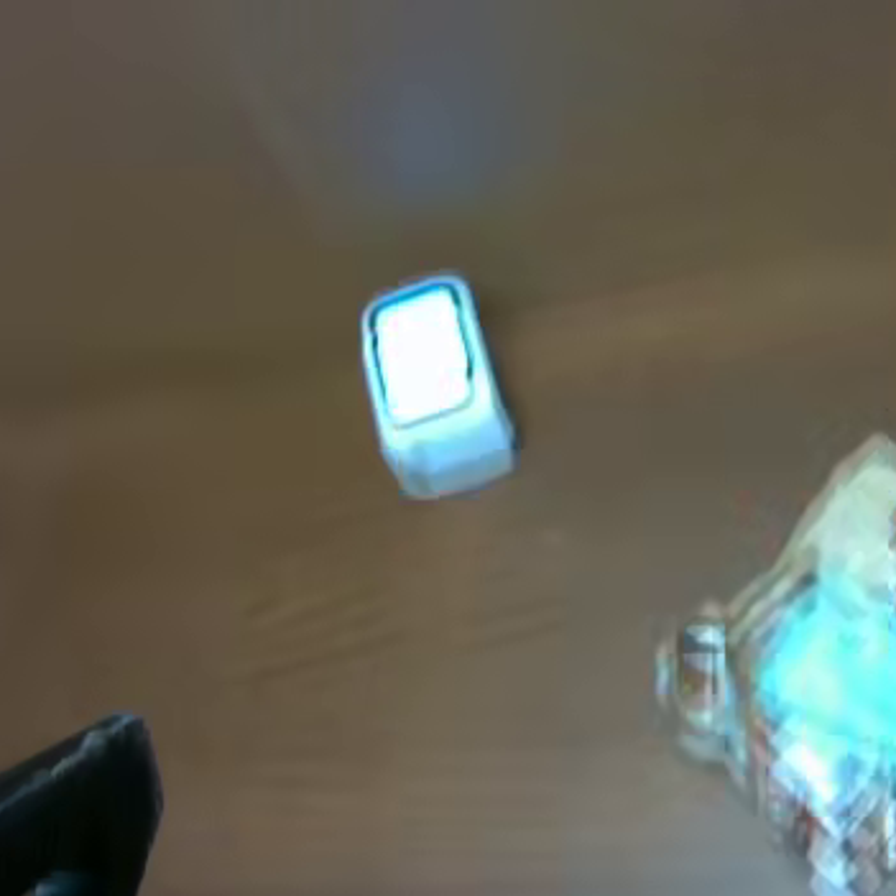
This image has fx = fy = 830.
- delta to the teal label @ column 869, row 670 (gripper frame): 162 millimeters right, 208 millimeters down, 273 millimeters forward
